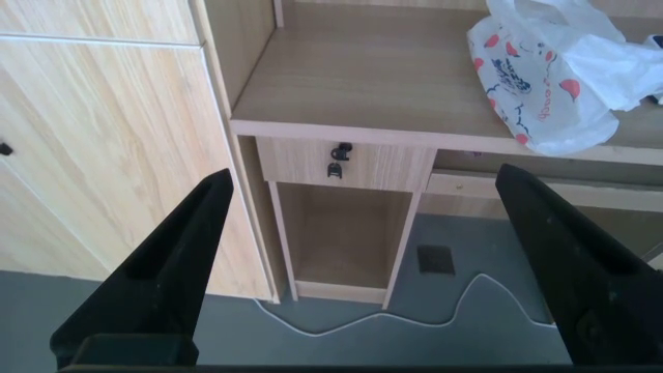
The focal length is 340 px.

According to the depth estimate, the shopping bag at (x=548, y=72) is 16.9 inches from the camera.
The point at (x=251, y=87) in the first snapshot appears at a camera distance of 22.8 inches.
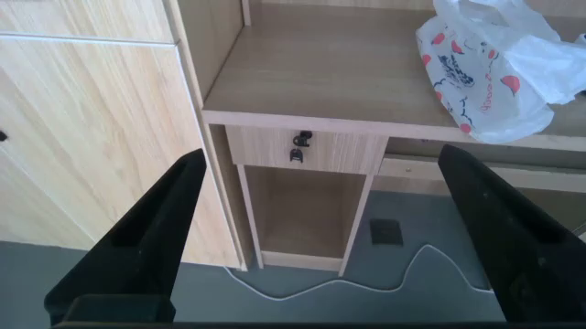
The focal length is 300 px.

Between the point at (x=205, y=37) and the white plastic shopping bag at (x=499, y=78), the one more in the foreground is the white plastic shopping bag at (x=499, y=78).
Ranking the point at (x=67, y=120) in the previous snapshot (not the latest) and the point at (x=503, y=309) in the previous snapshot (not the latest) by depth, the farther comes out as the point at (x=503, y=309) in the previous snapshot (not the latest).
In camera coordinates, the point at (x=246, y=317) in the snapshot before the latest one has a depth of 40.3 inches.
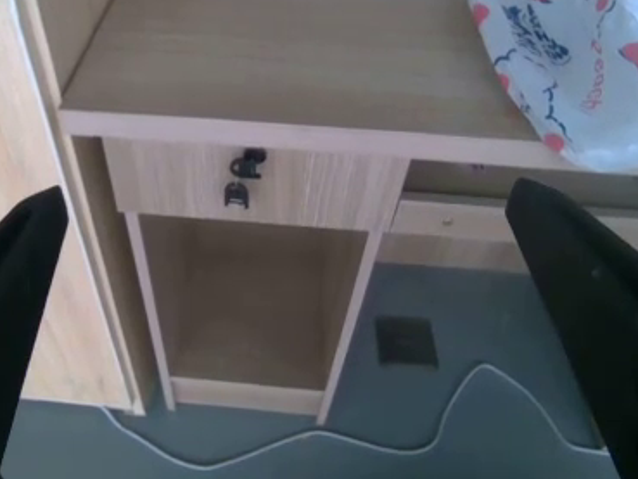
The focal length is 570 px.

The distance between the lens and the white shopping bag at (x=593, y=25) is 18.2 inches.
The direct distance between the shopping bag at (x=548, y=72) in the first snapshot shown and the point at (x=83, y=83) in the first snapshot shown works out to 25.1 inches.
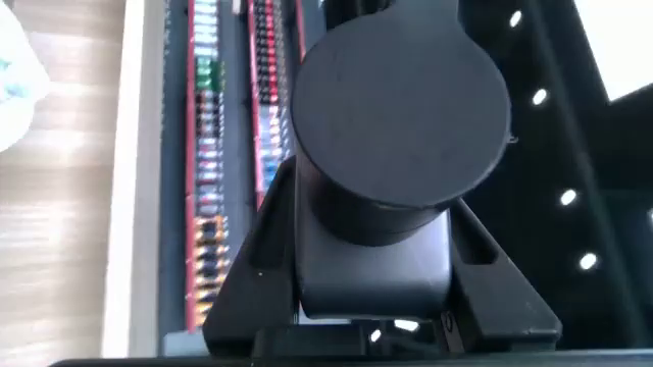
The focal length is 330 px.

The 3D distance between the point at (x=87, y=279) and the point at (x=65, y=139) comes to 10.1 inches.
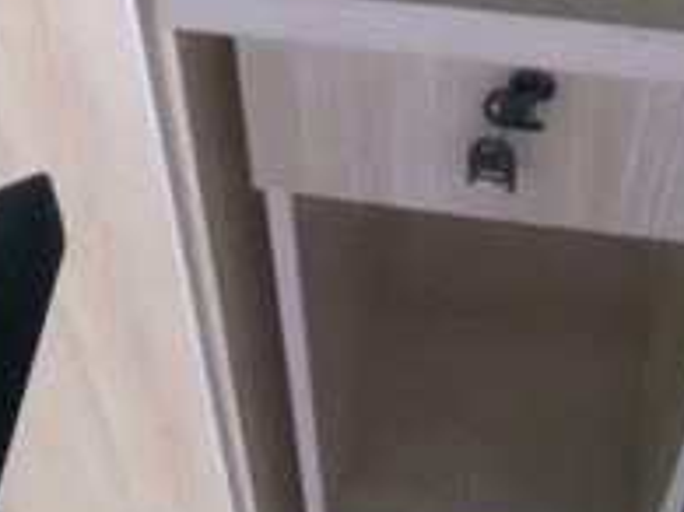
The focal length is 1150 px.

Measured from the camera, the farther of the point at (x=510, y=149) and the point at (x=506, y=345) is the point at (x=506, y=345).
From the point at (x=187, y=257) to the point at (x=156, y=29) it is 6.3 inches.
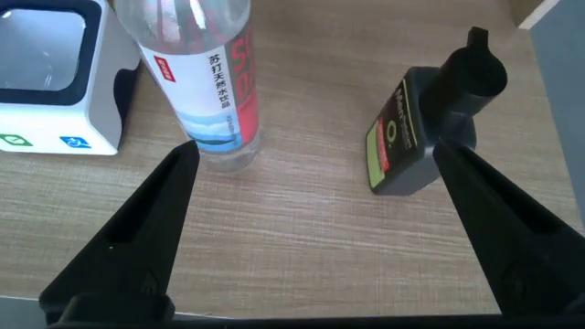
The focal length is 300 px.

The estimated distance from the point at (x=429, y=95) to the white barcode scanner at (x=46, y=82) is 9.9 inches.
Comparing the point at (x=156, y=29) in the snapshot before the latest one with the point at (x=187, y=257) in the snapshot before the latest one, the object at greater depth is the point at (x=187, y=257) in the snapshot before the latest one.
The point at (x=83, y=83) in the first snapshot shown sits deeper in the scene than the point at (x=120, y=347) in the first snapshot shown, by 16.9 inches.
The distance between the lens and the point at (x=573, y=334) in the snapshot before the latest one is 43.5 inches.
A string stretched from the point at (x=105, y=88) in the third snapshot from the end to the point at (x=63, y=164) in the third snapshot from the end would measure 6.6 inches.
